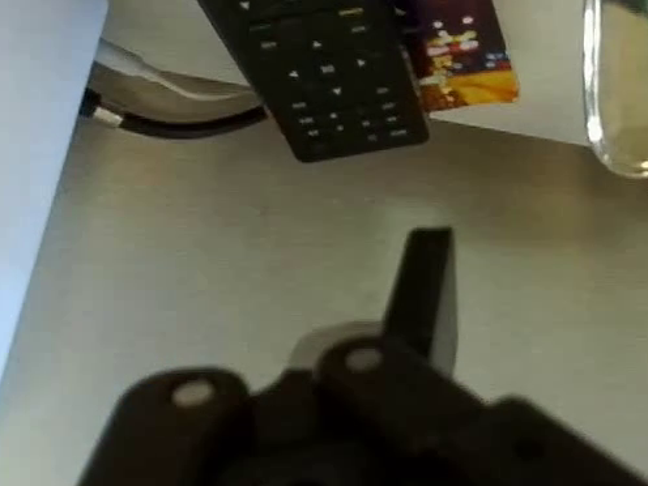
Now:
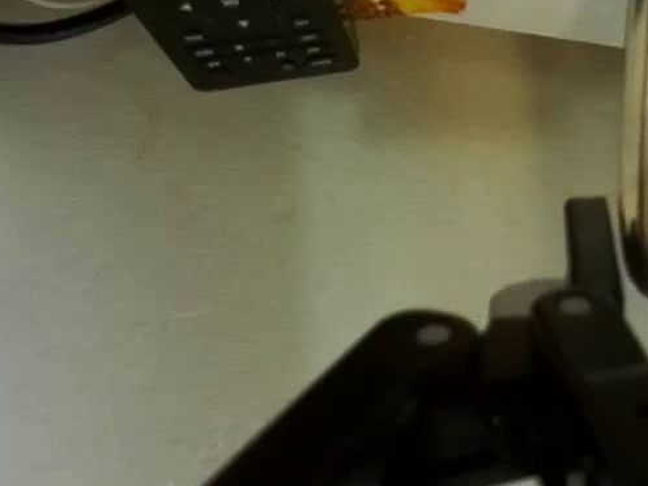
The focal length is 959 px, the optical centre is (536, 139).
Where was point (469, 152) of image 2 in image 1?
[535, 256]
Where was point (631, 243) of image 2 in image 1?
moved
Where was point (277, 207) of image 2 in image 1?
[364, 289]
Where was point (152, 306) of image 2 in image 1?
[253, 360]
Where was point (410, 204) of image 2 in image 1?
[481, 296]
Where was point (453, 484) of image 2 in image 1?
on the gripper
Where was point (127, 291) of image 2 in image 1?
[234, 346]
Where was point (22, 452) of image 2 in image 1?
hidden
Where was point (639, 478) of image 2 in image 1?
on the gripper
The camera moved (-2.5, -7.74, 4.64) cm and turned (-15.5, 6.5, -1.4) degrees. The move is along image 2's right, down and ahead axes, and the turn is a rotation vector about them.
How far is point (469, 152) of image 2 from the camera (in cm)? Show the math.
Match in image 1: (535, 256)
Lens distortion: small
Corrected for the turn = (535, 256) rotated by (15.5, -6.5, 1.4) degrees = (425, -7)
Parallax in y = -7 − 152 = -159 px
Pixels from centre = -7 − 139 = -146 px
Depth = (focal length × move down − pixels from centre × move ahead) ÷ parallax = (959 × (-7.74) − (-146) × 4.64) ÷ (-159) = (-7422.66 − (-677.44)) ÷ (-159) = -6745.22 ÷ (-159) = 42.4 cm
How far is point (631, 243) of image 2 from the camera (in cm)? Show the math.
Match in image 1: it moved, so can't triangulate
Estimated depth ≈ 15.8 cm
